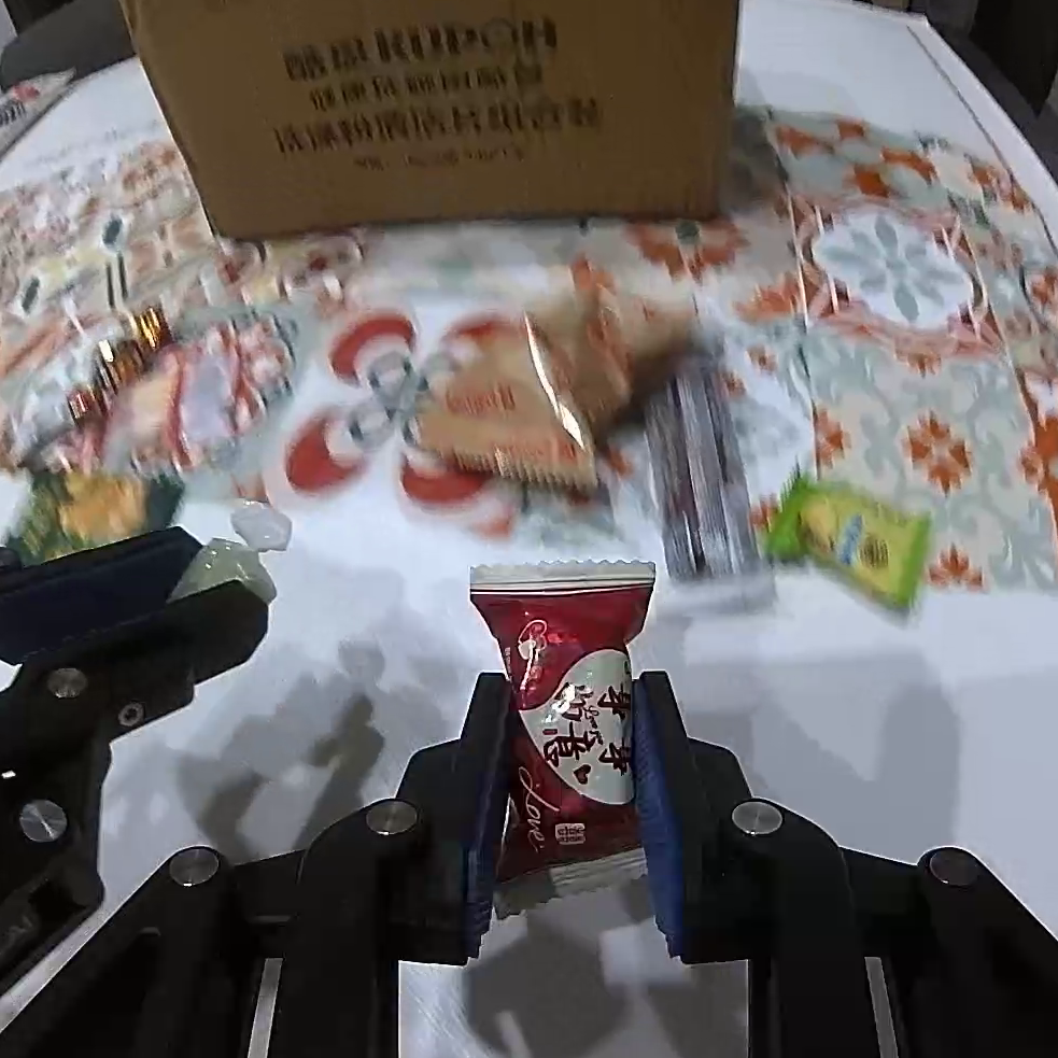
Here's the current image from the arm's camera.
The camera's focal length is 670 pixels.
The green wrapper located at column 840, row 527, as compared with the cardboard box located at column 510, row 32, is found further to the right in the image.
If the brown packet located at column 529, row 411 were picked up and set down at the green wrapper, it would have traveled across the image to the right.
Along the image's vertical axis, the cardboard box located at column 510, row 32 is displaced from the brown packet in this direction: up.
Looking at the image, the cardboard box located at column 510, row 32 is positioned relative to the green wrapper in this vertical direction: up.
